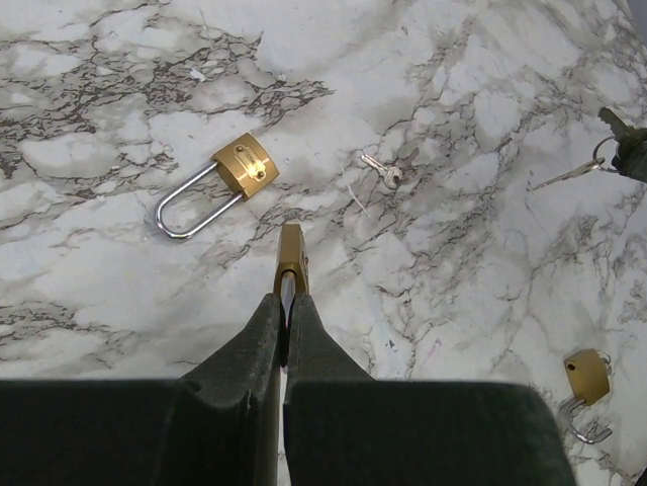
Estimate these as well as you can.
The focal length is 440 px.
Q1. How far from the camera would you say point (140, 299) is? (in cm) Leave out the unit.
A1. 20.3

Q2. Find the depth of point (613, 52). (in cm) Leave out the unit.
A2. 54.5

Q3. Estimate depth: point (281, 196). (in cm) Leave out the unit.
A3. 25.6

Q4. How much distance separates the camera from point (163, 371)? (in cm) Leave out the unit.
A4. 20.2

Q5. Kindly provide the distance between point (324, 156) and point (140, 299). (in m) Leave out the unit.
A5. 0.141

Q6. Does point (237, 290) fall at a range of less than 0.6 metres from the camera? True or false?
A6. True

